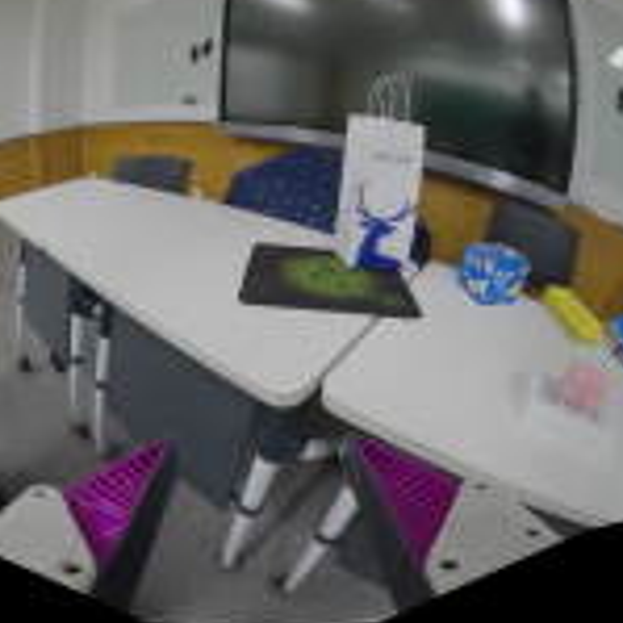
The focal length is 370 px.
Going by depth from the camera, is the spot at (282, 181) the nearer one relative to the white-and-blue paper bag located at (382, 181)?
no

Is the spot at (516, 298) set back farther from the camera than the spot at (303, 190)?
no

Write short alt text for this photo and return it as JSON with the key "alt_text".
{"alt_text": "A robot gripper's view of a meeting room with various items on white tables in front of a big dark screen."}

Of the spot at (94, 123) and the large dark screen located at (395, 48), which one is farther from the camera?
the spot at (94, 123)

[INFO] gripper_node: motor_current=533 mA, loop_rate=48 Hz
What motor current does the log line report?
The log line reports a motor current of 533 mA.

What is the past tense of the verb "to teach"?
Taught

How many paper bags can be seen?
Just one

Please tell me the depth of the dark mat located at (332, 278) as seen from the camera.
about 658 mm

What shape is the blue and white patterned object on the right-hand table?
It is shaped like a cube.

